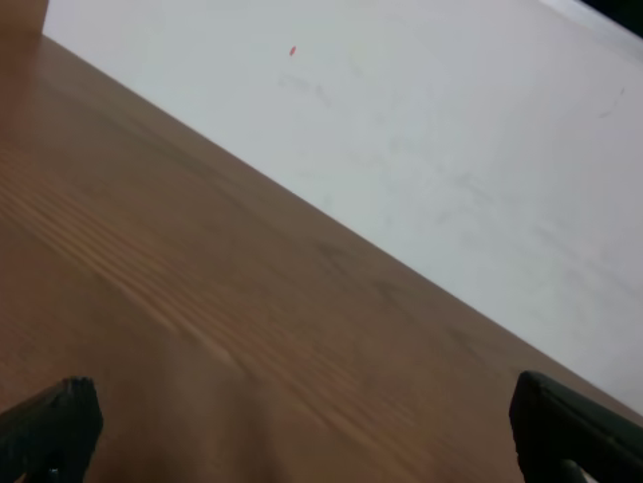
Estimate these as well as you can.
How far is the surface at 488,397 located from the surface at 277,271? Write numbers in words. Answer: ten inches
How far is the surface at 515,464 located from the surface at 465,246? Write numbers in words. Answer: eleven inches
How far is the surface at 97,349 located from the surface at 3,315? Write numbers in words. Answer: two inches
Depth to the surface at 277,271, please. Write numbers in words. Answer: eighteen inches
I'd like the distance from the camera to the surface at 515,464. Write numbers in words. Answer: sixteen inches
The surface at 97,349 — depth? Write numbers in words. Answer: eleven inches
